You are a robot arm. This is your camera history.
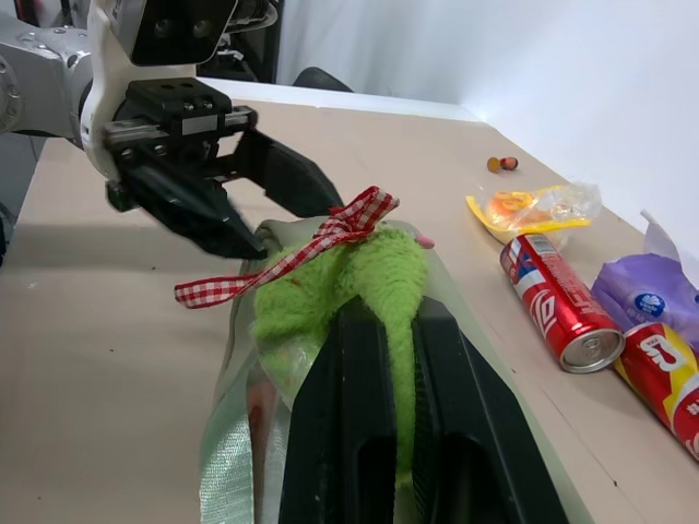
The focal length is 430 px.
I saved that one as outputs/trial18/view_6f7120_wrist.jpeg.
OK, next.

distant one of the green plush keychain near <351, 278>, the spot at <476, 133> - the spot at <476, 133>
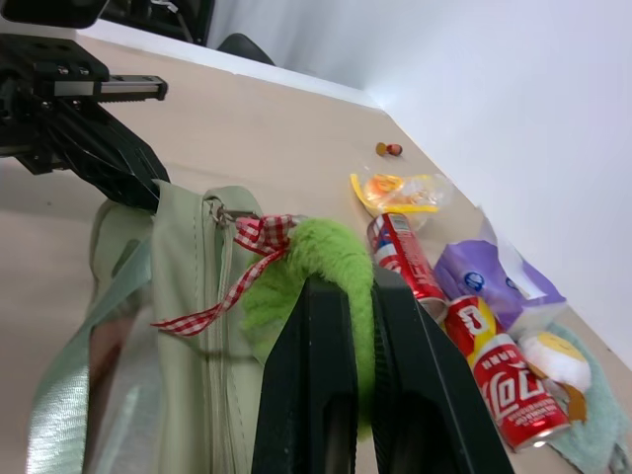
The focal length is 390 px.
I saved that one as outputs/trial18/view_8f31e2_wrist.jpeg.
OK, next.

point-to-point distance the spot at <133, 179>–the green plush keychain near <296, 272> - 10.8 cm
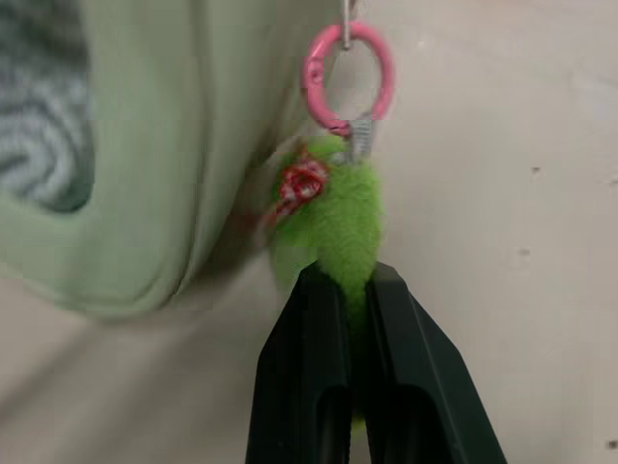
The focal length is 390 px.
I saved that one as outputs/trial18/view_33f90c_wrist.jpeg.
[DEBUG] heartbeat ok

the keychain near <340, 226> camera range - 8.0 cm
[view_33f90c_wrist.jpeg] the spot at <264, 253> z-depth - 11.8 cm
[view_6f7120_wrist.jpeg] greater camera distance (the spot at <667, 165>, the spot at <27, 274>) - the spot at <667, 165>
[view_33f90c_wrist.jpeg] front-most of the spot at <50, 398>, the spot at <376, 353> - the spot at <376, 353>
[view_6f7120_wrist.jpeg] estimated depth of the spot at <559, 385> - 35.0 cm
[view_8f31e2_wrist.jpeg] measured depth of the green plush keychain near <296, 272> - 9.7 cm
